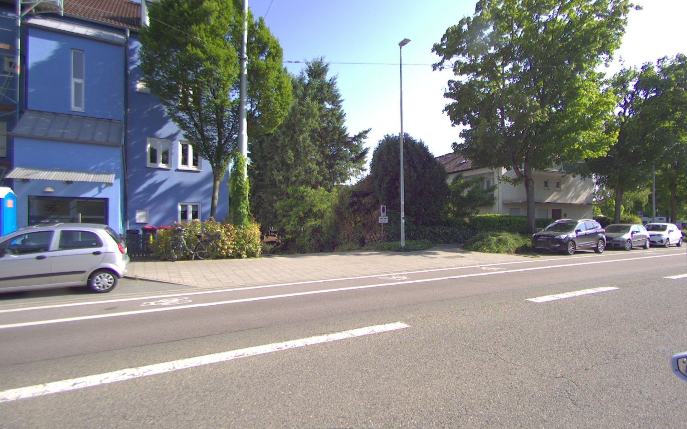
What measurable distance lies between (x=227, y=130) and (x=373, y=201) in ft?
33.7

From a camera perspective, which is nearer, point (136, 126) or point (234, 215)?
point (234, 215)

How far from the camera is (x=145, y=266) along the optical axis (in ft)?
34.2

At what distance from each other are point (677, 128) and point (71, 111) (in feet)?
112

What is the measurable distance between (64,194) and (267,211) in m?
20.8

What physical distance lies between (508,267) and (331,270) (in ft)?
18.4

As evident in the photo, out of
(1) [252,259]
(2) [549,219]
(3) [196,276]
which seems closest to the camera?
(3) [196,276]

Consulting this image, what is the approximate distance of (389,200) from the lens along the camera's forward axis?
20.3 meters

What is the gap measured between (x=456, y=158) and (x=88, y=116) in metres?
34.8

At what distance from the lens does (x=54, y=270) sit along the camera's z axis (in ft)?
24.9

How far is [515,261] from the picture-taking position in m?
13.0

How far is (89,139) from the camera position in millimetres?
12210

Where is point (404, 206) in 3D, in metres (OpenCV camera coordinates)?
(3.37, -0.58, 20.25)

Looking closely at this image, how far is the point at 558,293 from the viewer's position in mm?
6689

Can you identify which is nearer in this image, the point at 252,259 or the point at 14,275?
the point at 14,275

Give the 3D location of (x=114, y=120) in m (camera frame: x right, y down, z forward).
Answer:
(-9.05, -3.63, 13.78)

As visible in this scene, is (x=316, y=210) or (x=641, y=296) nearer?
(x=641, y=296)

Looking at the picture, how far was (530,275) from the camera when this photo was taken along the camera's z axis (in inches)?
361

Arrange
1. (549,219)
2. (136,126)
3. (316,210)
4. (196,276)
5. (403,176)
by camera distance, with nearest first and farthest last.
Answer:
(196,276) < (136,126) < (403,176) < (549,219) < (316,210)

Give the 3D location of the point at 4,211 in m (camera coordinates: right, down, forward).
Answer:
(-9.81, -0.16, 10.12)

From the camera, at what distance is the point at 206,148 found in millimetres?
14248

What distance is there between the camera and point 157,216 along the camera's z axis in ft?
50.9

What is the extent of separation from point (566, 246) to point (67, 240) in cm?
1974
